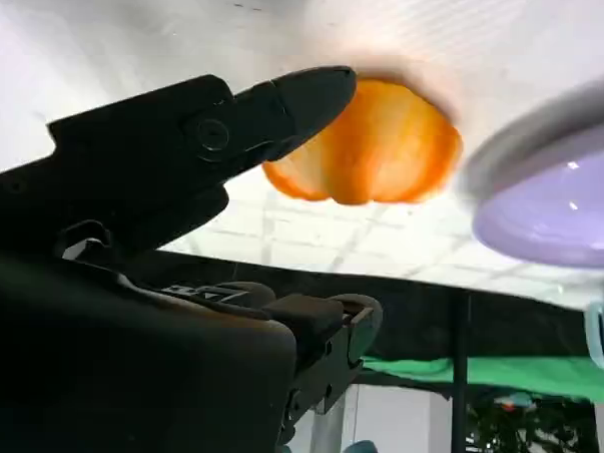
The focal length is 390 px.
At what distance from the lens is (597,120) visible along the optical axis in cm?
18.7

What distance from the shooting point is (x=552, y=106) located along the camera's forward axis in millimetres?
183

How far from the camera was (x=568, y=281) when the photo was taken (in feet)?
1.40

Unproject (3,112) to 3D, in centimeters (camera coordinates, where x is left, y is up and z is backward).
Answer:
(18.3, 7.0, -23.9)

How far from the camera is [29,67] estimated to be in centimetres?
19.8

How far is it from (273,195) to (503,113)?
6.98 inches

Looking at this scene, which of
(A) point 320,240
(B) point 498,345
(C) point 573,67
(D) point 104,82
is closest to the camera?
(C) point 573,67

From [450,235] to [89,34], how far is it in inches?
11.77

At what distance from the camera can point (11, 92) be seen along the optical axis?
218 millimetres

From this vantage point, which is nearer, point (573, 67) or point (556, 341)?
point (573, 67)

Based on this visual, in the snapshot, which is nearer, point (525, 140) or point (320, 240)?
point (525, 140)

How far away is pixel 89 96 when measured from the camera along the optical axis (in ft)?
0.70

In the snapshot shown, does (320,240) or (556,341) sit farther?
(556,341)

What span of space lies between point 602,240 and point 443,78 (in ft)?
0.70

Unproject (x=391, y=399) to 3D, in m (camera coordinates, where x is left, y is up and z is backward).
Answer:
(-0.495, -0.962, -2.152)

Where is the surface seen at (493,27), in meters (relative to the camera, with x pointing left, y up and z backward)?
(-0.072, 0.075, -0.148)

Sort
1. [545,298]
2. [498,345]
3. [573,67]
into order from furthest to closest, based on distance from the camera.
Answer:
[498,345], [545,298], [573,67]

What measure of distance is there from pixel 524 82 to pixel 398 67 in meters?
0.06

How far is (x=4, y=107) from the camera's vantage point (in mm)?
234

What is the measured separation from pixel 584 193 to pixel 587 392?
791 mm

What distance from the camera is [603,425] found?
7.581ft

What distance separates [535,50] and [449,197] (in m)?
0.14

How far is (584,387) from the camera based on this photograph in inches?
30.46
